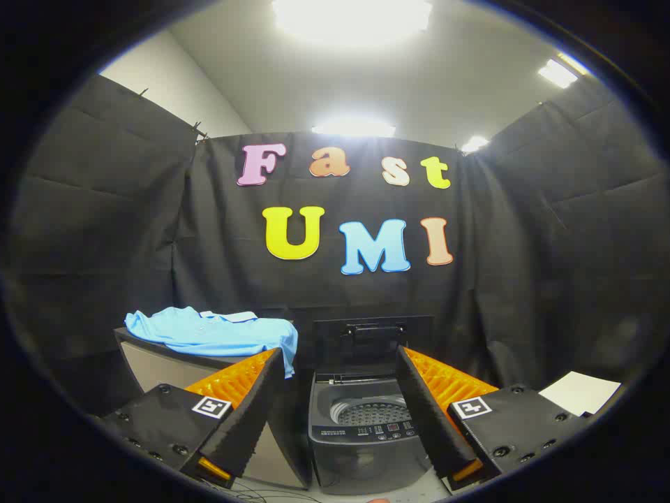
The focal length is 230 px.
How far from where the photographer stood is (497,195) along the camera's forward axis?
944 mm

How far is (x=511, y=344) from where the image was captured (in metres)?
0.757

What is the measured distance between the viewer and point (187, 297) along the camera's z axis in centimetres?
98.3

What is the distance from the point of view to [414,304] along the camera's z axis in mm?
1083

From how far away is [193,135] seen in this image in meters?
1.101

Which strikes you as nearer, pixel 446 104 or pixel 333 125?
pixel 446 104

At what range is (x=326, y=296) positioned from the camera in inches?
43.87

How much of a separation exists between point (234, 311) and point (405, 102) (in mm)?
2837

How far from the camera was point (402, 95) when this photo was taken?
1.891 meters

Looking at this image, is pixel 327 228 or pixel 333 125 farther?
pixel 333 125

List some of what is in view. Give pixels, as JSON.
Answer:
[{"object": "perforated drum", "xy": [374, 412]}]

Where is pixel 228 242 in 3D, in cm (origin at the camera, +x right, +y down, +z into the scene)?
(-55.9, -6.1, 111.0)

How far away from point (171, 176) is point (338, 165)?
97.3cm

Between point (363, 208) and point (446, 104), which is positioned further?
point (446, 104)

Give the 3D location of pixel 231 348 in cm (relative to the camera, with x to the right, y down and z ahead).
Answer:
(-18.9, 19.6, 34.6)

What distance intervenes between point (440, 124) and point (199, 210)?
2.832 m

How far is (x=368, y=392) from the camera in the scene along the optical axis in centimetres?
53.0

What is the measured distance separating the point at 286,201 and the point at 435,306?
1027 millimetres
